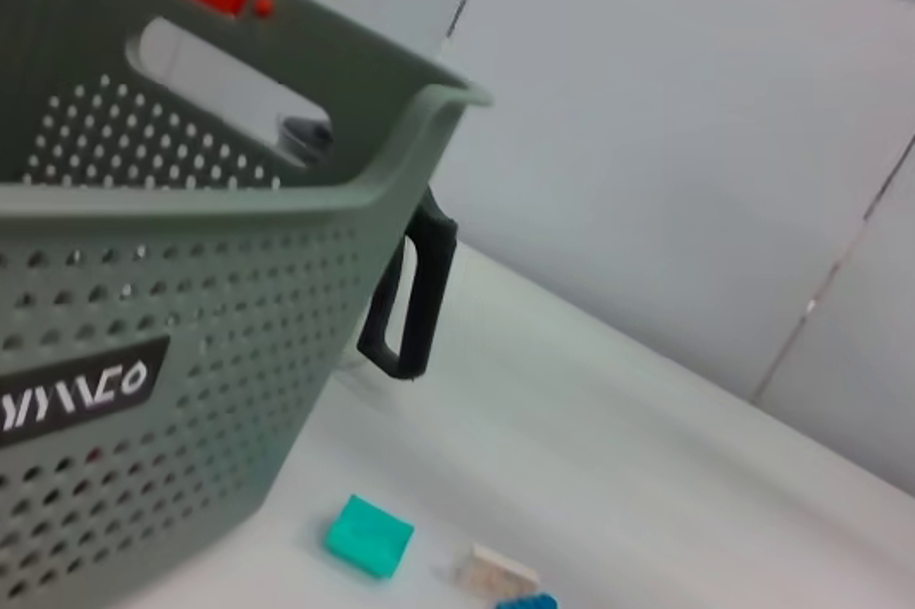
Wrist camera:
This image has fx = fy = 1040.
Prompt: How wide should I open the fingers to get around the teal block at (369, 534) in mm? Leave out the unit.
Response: 32

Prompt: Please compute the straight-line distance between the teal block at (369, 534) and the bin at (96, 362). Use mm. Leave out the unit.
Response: 212

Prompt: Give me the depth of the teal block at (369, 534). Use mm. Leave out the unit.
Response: 437

